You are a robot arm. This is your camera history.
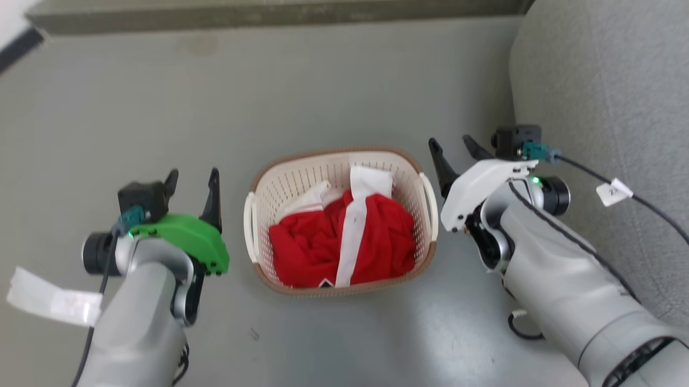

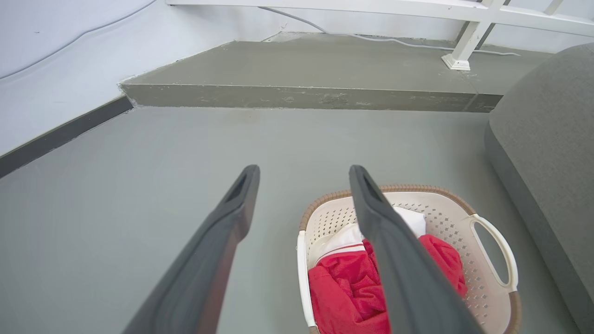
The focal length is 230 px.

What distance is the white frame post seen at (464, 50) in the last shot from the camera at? 67.5 centimeters
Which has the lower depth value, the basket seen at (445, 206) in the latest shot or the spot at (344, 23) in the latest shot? the basket seen at (445, 206) in the latest shot
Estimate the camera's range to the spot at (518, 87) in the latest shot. 44.8 centimeters
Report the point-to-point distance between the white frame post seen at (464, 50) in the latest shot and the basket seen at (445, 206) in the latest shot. 57.9 centimeters
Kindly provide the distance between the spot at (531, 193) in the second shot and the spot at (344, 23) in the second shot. 73.3 centimeters
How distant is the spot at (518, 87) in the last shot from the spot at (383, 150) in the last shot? 30.3 centimeters
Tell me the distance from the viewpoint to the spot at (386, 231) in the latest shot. 6.9 centimeters
